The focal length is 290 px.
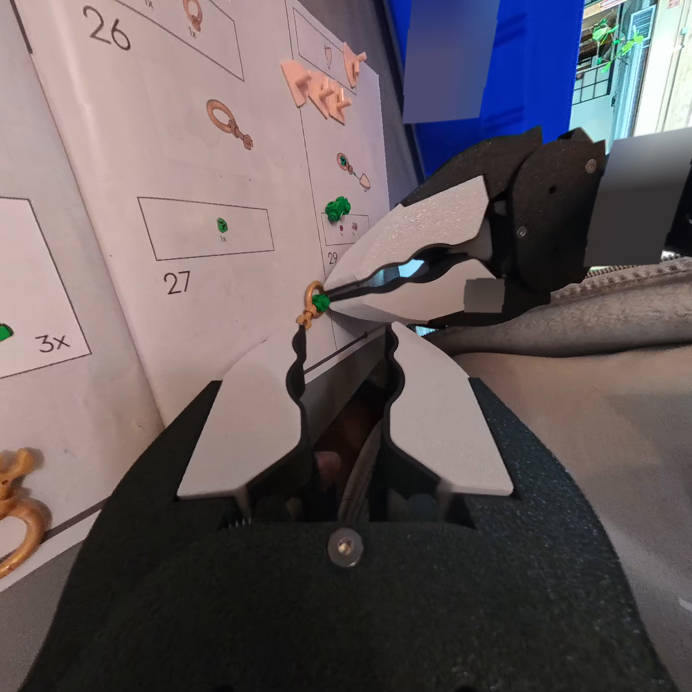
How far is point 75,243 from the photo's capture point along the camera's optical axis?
0.075 meters

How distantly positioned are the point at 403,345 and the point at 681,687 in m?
0.161

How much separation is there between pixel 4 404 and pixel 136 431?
0.029 metres

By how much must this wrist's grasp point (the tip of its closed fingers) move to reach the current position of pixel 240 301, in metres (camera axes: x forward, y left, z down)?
(-0.026, 0.043, -0.009)

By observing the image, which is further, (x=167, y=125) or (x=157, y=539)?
(x=167, y=125)

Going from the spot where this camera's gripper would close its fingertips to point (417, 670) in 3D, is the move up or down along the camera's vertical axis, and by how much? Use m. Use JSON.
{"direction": "down", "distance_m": 0.051}

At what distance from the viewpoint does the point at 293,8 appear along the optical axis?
0.133 metres

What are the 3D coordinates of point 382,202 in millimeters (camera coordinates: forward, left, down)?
(219, -28, -108)

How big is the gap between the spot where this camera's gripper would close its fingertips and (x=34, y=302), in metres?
0.106

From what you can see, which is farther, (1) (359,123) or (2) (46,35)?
(1) (359,123)

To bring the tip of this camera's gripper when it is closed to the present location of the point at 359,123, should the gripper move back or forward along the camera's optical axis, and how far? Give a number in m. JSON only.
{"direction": "forward", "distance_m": 0.041}

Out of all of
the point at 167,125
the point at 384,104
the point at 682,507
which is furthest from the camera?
the point at 384,104

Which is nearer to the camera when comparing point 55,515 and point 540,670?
point 540,670

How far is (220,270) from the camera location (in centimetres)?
11.0

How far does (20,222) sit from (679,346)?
0.315 m

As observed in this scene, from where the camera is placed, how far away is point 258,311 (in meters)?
0.126

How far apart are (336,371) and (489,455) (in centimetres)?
11.9

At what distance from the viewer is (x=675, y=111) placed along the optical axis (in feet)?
12.481

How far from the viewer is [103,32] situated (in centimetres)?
7.7

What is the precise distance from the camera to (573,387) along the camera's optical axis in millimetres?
192

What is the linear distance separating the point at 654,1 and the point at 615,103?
3.282ft

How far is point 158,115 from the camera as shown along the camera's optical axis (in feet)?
0.292

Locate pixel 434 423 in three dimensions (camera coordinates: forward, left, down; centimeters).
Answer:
(7.8, -2.4, 2.1)

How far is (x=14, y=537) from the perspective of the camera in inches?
2.68

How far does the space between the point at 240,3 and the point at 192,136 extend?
0.203 ft

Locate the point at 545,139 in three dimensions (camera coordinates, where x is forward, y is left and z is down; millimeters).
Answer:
(211, -144, -150)

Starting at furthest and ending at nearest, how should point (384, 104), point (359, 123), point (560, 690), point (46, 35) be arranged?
point (384, 104)
point (359, 123)
point (46, 35)
point (560, 690)
